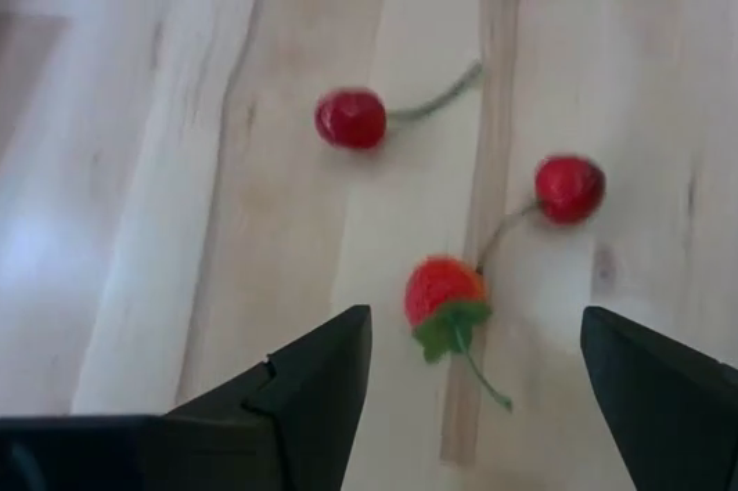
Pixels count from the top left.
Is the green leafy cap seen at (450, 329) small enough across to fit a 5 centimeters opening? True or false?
true

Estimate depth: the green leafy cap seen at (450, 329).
I'd say 0.138 meters.

